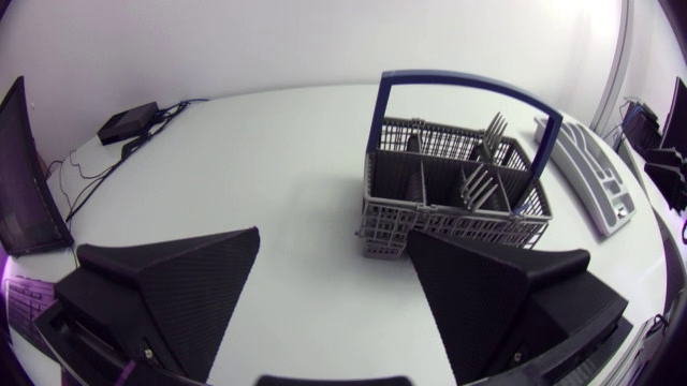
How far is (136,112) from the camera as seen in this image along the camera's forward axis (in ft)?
1.885

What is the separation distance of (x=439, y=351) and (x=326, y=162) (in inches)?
13.68

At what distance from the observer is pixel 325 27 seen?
1.846ft

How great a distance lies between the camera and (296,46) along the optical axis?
0.597 m

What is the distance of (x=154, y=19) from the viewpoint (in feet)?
1.491

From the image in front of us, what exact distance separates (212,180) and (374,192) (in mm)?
297

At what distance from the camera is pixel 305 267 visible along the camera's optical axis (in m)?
0.292

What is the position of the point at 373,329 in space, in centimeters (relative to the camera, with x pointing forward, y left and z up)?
(23.1, -4.4, -17.4)

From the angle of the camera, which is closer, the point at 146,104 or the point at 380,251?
the point at 380,251

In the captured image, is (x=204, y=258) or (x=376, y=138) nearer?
(x=204, y=258)

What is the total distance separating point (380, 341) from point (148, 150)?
65.5 centimetres

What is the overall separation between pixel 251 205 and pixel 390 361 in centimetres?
29.7

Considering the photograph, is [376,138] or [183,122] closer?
[376,138]

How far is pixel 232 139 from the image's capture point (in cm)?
50.3

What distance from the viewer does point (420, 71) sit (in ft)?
0.645

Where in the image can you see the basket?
(456,204)

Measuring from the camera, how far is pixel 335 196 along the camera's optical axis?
376 millimetres

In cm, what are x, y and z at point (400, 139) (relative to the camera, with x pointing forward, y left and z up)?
(33.1, -9.5, 5.0)
